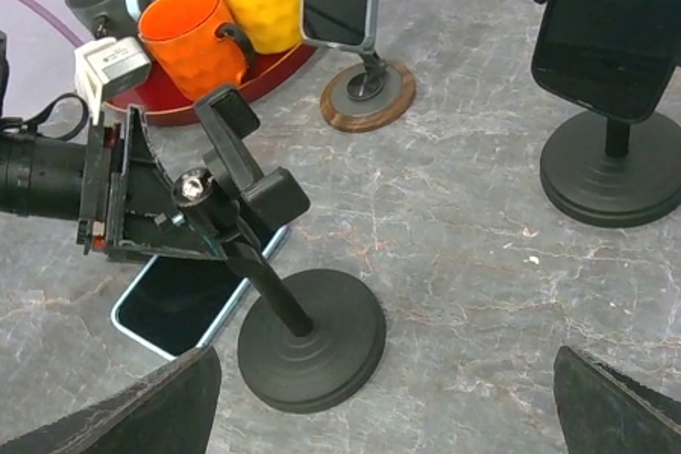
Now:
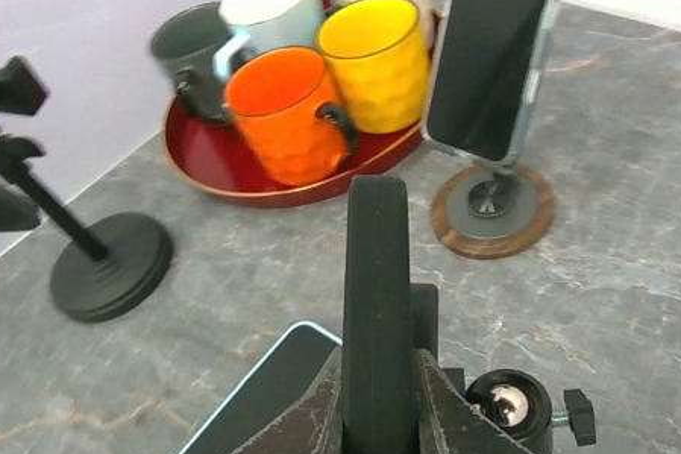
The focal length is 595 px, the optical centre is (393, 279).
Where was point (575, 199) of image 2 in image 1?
[431, 79]
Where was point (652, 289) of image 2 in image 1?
[488, 131]
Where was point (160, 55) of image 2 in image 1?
[77, 5]
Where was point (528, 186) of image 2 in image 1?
[393, 73]
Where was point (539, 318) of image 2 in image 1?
[407, 164]
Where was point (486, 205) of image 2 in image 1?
[361, 91]
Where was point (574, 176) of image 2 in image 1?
[429, 63]
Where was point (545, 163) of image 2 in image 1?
[407, 57]
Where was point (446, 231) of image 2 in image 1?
[333, 115]
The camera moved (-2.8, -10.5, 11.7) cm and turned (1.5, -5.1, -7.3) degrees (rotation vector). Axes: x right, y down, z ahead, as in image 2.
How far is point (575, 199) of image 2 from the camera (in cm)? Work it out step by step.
In image 1: (431, 79)
Lens distortion: small
With the camera's turn undone = (431, 79) rotated by (-1.5, 5.1, 7.3) degrees = (508, 104)
Disparity in y = 104 - 199 = -95 px
Pixels from centre = 104 - 279 = -175 px
Depth = (focal length * move down - pixels from centre * move ahead) / disparity = (595 * (-10.5) - (-175) * 11.7) / (-95) = (-6247.5 - (-2047.5)) / (-95) = -4200 / (-95) = 44.2 cm
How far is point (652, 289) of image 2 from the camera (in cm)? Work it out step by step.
In image 1: (488, 131)
Lens distortion: small
With the camera's turn undone = (488, 131) rotated by (-1.5, 5.1, 7.3) degrees = (560, 161)
Disparity in y = 161 - 289 = -128 px
Pixels from centre = 161 - 279 = -118 px
Depth = (focal length * move down - pixels from centre * move ahead) / disparity = (595 * (-10.5) - (-118) * 11.7) / (-128) = (-6247.5 - (-1380.6)) / (-128) = -4866.9 / (-128) = 38.0 cm
